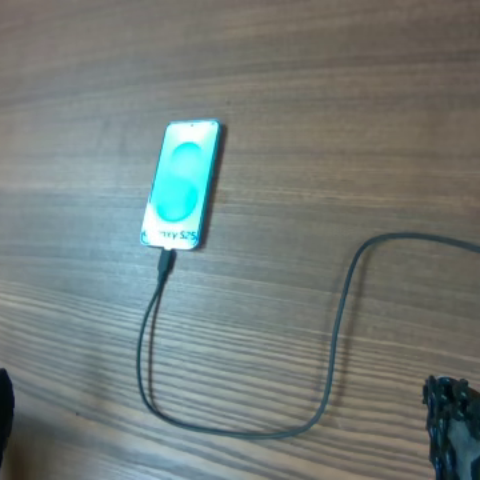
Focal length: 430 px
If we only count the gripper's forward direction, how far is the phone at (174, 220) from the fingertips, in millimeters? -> approximately 350 mm
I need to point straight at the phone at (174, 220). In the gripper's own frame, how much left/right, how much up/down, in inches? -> 2.0 in to the left, 4.0 in down
